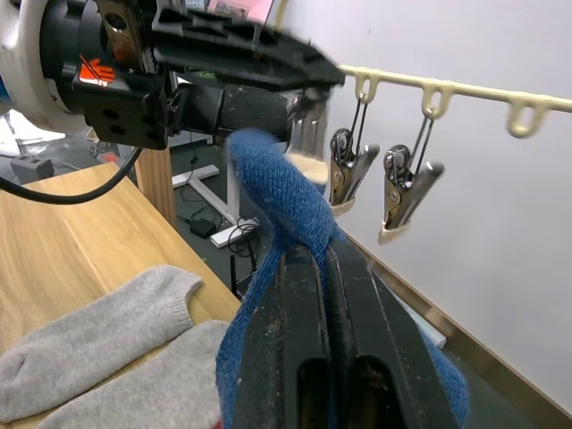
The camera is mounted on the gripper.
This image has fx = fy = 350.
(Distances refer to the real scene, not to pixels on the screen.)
The point at <222, 130> and the point at <287, 328> sit about 0.125 m from each other.
The vector from the point at <163, 32> to the point at <266, 28> has a length of 0.035 m.
In camera coordinates, the point at <163, 32> has a depth of 0.115 m.
The estimated depth of the point at <379, 297> from the camera is 0.070 m.
